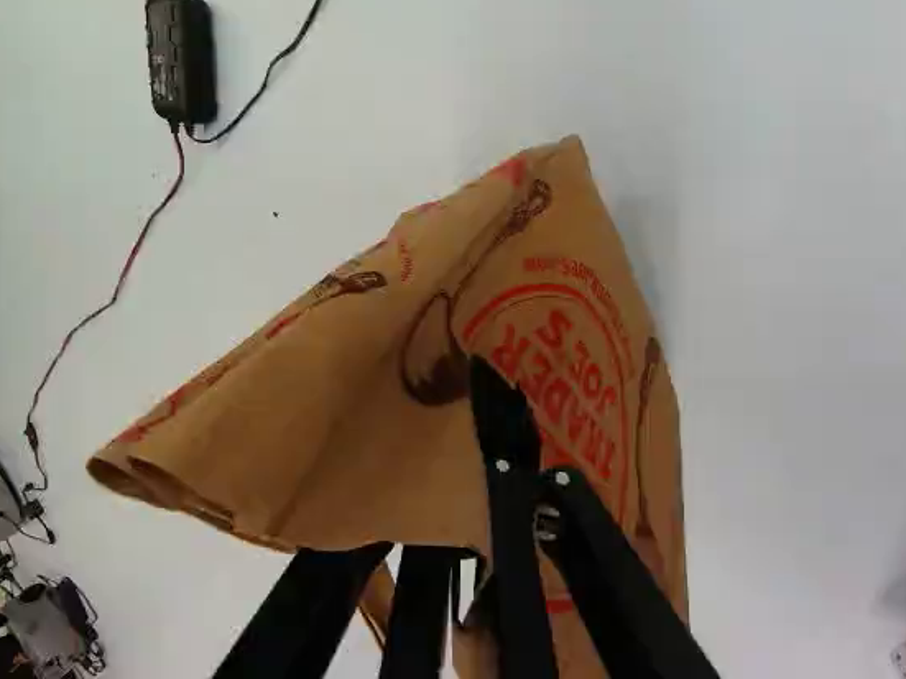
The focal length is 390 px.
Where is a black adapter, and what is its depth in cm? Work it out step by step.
Position in the image: (181, 53)
Opposite edges: (148, 60), (214, 55)
Span in pixels = √((214 − 148)² + (60 − 55)²) = 66 px
Actual span ≈ 9.4 cm
Distance from the camera = focal length × actual span ÷ span in pixels = 390 × 9.4 ÷ 66 = 55.5 cm
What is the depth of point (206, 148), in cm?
65.5
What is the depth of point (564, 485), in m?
0.120
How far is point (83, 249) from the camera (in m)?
0.871
